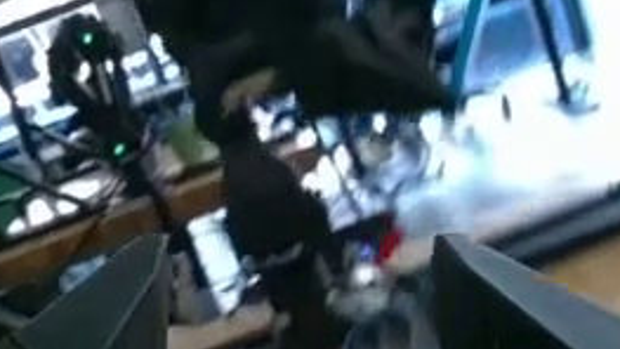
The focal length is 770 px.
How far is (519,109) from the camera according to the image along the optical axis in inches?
183.00

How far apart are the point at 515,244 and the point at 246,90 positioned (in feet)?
1.36

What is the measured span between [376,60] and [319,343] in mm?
330

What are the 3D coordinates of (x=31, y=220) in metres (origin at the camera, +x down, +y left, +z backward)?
(0.109, 0.665, -1.784)

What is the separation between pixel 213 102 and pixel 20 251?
1.37 m

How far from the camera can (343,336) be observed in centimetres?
66.7

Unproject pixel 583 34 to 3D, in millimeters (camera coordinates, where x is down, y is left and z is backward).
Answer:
(-831, -1599, -4639)

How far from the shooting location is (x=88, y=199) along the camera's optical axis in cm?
174.4

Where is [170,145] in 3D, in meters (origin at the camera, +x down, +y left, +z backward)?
(-0.067, 0.316, -1.709)

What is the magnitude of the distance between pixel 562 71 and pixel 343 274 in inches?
168.22

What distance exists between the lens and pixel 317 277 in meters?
0.67

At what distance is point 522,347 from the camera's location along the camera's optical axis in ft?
0.27

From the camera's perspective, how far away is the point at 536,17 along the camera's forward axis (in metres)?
4.59

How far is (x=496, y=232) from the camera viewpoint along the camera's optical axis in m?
0.76

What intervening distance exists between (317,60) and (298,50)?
0.01 m

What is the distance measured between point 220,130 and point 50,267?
4.373 feet

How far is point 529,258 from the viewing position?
689 mm

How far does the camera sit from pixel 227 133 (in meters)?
0.39
